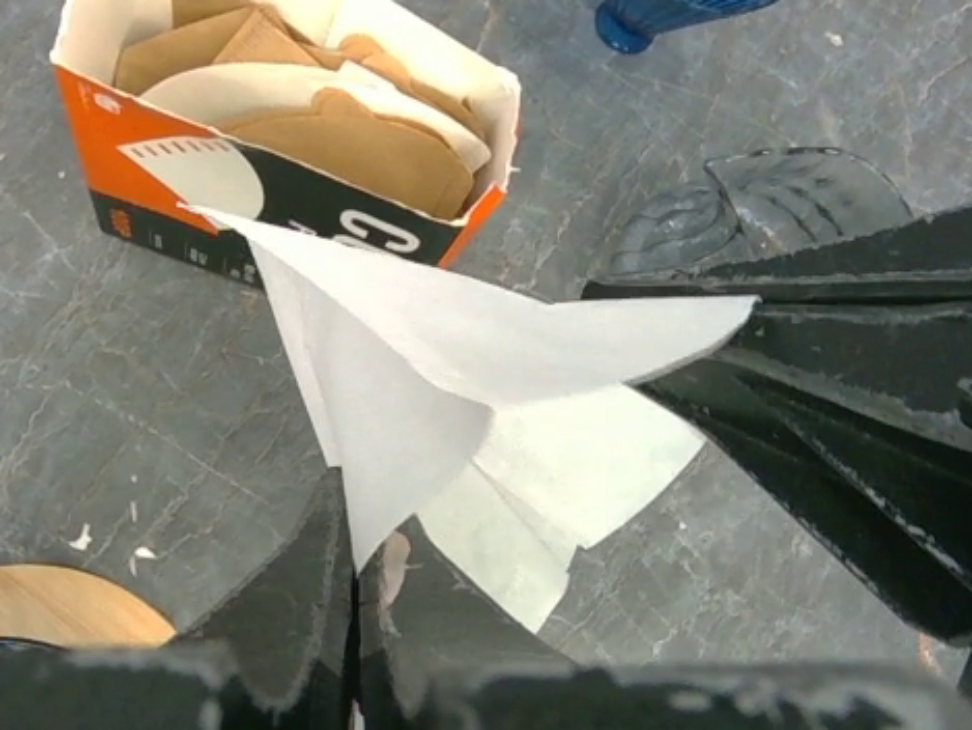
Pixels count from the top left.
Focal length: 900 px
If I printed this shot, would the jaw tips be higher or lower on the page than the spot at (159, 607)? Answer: higher
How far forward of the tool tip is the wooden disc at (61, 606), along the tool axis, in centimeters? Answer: approximately 3.4 cm
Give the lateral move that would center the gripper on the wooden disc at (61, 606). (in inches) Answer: left 3.5 in
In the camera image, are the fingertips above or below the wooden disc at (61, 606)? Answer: above
